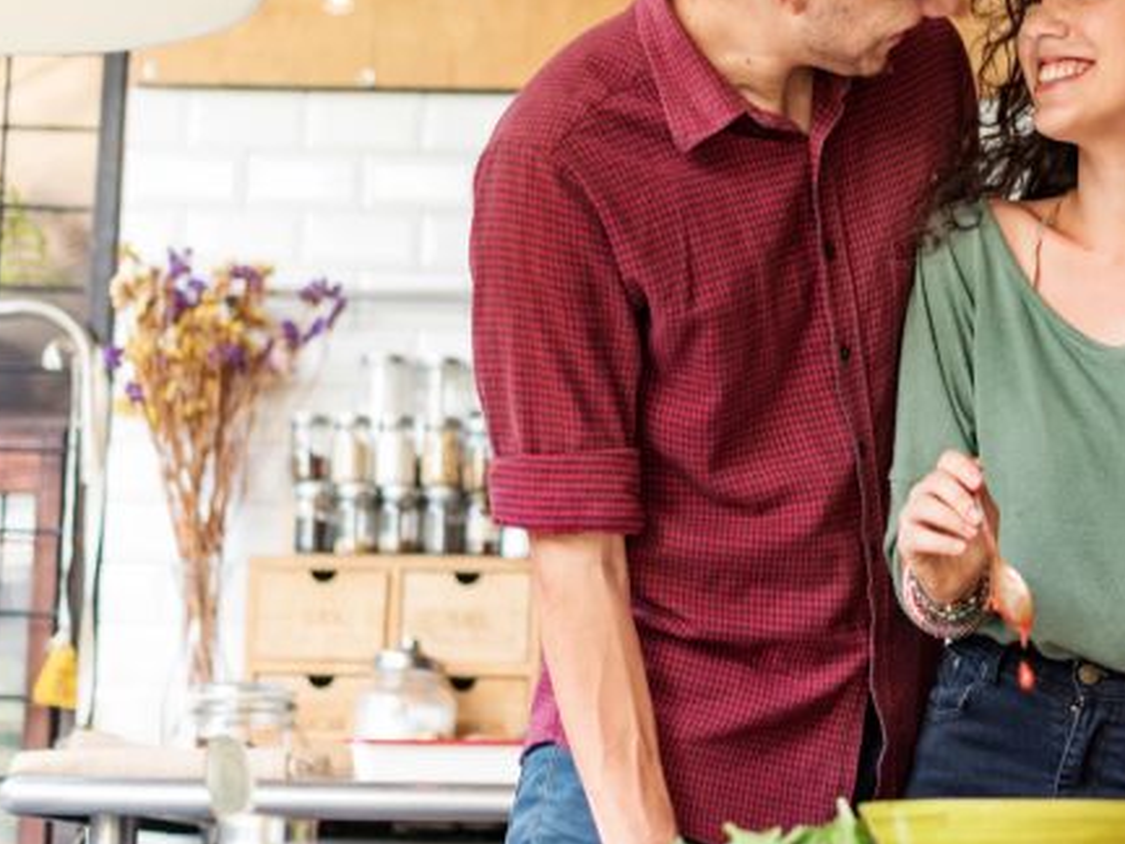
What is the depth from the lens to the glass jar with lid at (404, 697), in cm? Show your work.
Edge pixels: (354, 711), (457, 711)
Physical size across the view ~ 17.5 cm
Size in pixels = 457 - 354 = 103 px
Focal length ~ 2760 px
Distance from the camera = focal length * physical size / size in pixels = 2760 * 17.5 / 103 = 468.9 cm
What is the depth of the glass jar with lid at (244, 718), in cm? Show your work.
Edge pixels: (191, 710), (296, 710)
Physical size across the view ~ 17.4 cm
Size in pixels = 296 - 191 = 105 px
Distance from the camera = focal length * physical size / size in pixels = 2760 * 17.4 / 105 = 457.4 cm
